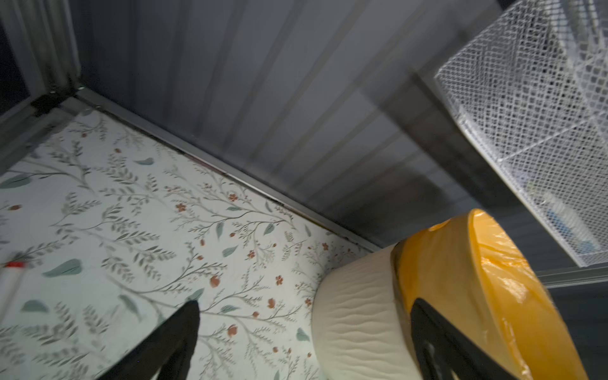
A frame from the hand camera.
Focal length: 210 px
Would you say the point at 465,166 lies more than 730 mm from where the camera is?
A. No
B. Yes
A.
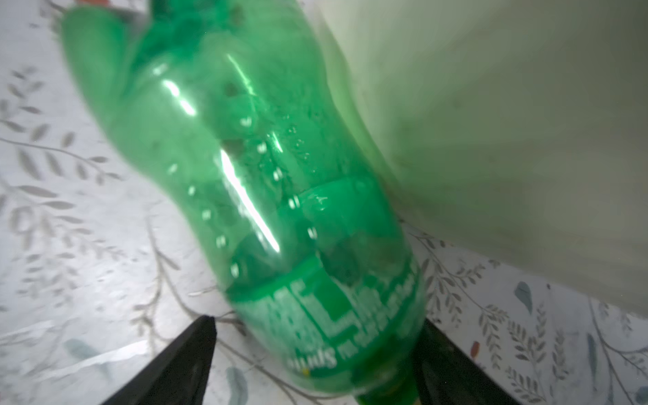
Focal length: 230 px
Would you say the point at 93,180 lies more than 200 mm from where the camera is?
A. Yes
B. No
B.
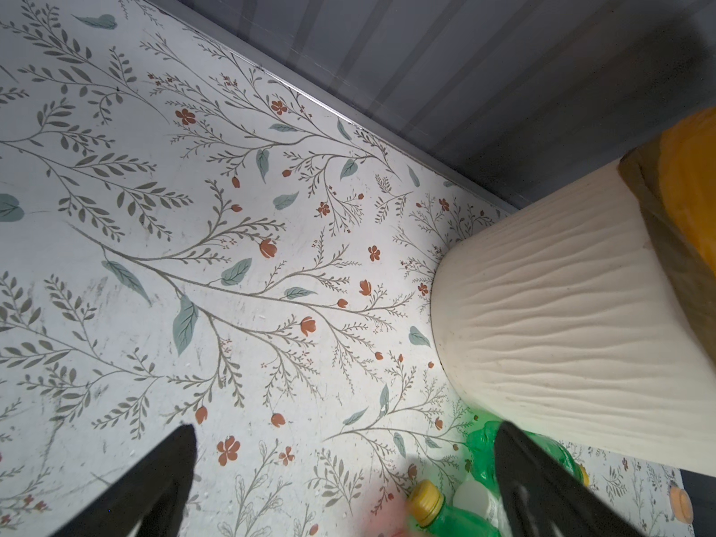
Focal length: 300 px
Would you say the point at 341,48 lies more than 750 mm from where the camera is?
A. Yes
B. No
B.
